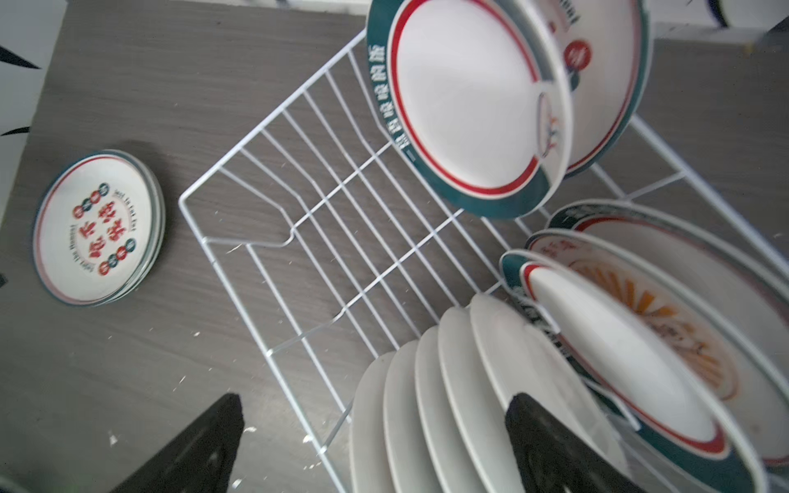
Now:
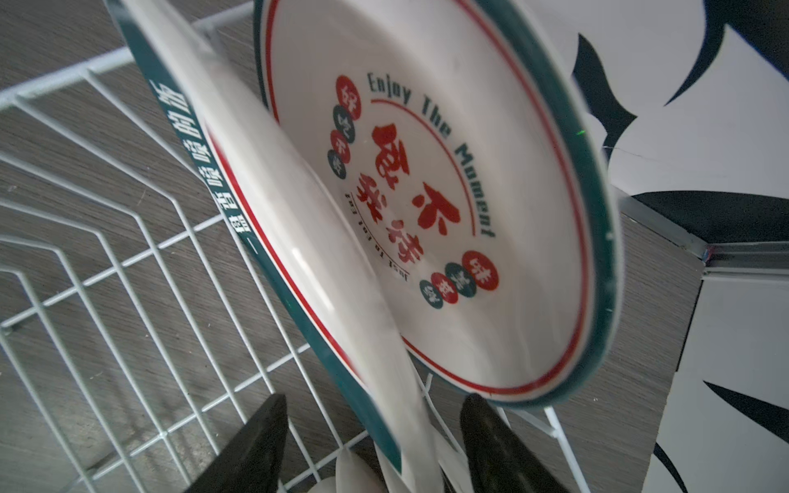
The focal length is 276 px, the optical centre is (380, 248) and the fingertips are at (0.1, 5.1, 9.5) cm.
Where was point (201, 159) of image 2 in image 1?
[383, 97]
